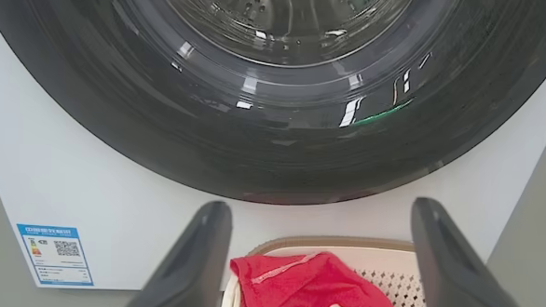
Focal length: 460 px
| farther object (pixel column 349, row 302 | pixel column 224, row 49) | Pixel column 349, row 302 |
| farther object (the door at pixel column 31, row 47 | pixel column 257, row 293) | Pixel column 257, row 293 |
| farther object (pixel column 470, row 288 | pixel column 538, row 96) | Pixel column 538, row 96 |
